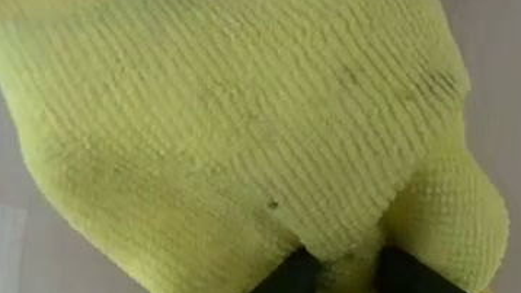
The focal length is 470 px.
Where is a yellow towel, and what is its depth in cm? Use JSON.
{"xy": [259, 118], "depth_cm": 8.7}
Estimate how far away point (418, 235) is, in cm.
9.3
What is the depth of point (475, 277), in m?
0.096
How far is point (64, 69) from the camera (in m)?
0.087
